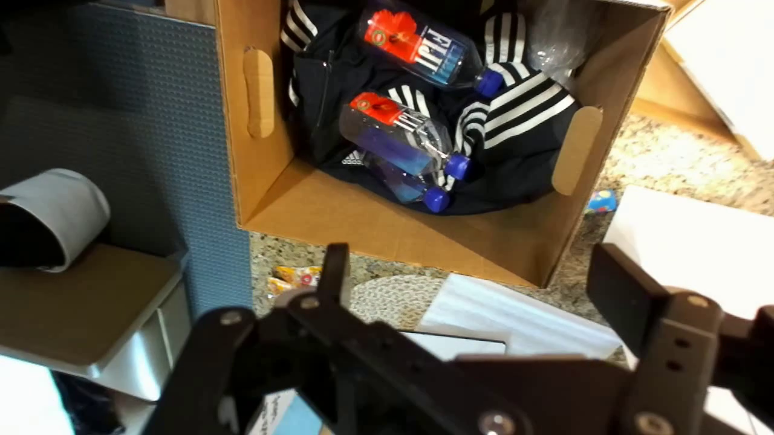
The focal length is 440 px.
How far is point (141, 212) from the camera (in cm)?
209.2
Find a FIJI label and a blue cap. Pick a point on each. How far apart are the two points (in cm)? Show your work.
FIJI label: pixel (428, 50), depth ≈ 50.2 cm
Blue cap: pixel (436, 195), depth ≈ 57.7 cm
Gap in the image plane ≈ 16.1 cm
Depth gap = 57.7 - 50.2 = 7.5 cm
Total distance = √(gap in the image plane² + depth gap²) = √(16.1² + 7.5²) = 17.8 cm
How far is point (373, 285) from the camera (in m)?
0.772
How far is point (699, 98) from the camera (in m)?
0.606
